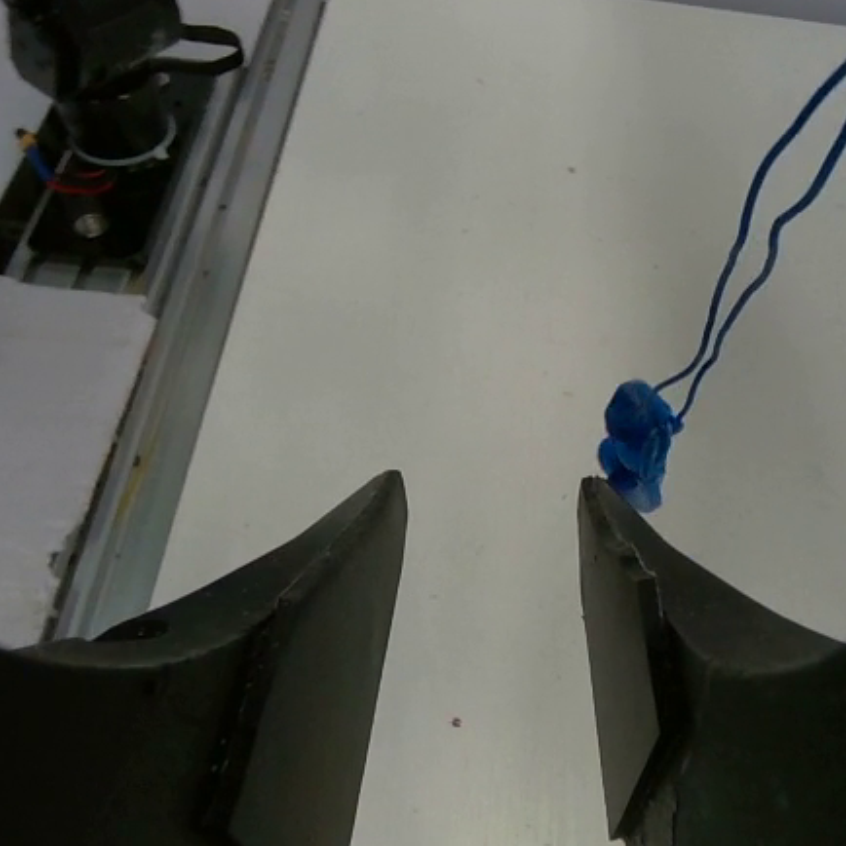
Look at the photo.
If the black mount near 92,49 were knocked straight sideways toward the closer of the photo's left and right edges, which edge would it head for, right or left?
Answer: Left.
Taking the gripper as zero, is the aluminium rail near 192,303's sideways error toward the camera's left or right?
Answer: Left.
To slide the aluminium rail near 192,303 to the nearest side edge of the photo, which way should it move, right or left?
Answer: Left.
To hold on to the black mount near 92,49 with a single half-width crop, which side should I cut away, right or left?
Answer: Right.
